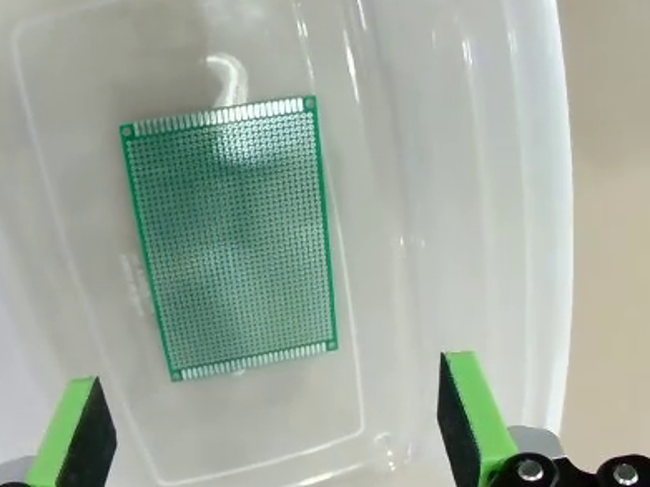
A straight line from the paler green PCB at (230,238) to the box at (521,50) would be 14 centimetres long.
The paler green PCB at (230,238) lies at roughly 26 centimetres from the camera.
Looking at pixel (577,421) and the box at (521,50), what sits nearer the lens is the box at (521,50).
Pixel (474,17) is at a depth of 18 centimetres.
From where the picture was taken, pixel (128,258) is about 25 centimetres away.
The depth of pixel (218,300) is 26 centimetres.
